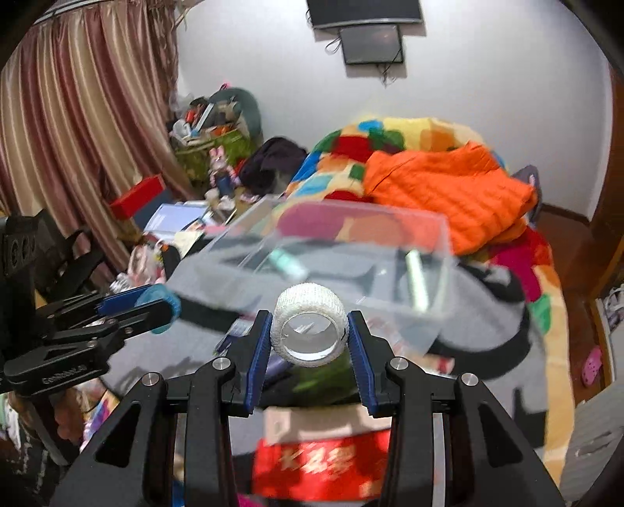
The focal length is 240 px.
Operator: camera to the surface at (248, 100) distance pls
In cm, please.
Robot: About 155.1 cm
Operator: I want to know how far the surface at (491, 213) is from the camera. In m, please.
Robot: About 0.394 m
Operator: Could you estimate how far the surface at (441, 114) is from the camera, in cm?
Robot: About 124.7 cm
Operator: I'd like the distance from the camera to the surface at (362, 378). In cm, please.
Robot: About 7.5 cm
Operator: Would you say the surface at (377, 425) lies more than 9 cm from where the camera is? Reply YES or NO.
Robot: YES
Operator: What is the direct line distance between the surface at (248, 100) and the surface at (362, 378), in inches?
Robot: About 79.4 in
